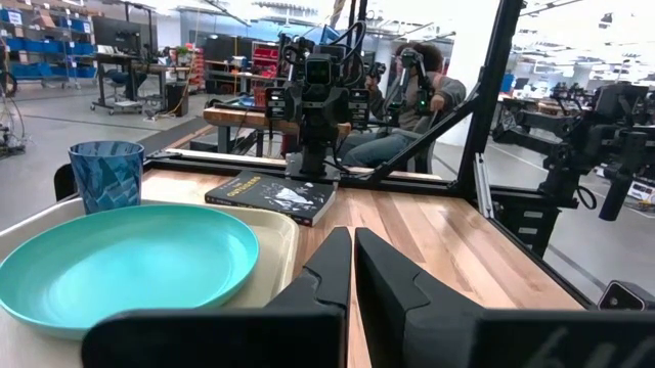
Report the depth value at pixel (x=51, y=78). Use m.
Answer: Roughly 4.88 m.
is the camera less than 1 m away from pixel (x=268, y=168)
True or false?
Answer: True.
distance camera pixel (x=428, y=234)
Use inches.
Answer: Approximately 23 in.
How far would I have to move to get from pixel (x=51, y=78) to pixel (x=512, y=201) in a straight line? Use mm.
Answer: They're about 6356 mm apart.
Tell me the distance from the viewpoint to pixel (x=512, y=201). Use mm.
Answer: About 785 mm.
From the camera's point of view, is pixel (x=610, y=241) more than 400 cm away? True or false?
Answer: False.
